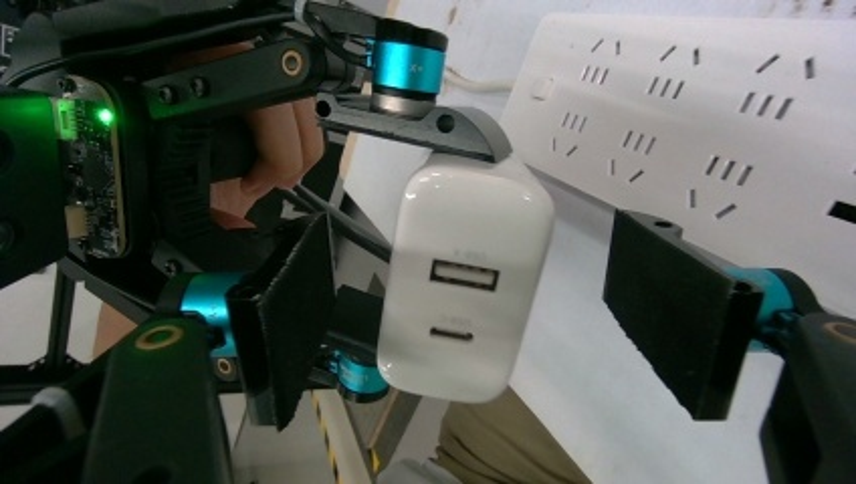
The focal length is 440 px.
If someone looked at this image through the back of the sheet, on which side of the white power strip would they see the white charger, left or right? Answer: right
In pixel coordinates with the origin at the top-left and y increasing downward, which has the larger y value: the white power strip or the white charger? Answer: the white charger
If a scanner bar swept this photo starting at its right side, which would it pass over later, the white power strip or the white charger? Answer: the white charger
Suppose the lens is sharp at the distance of the white power strip. Is the white charger blurry from being behind the focus or in front of the focus? Answer: in front of the focus
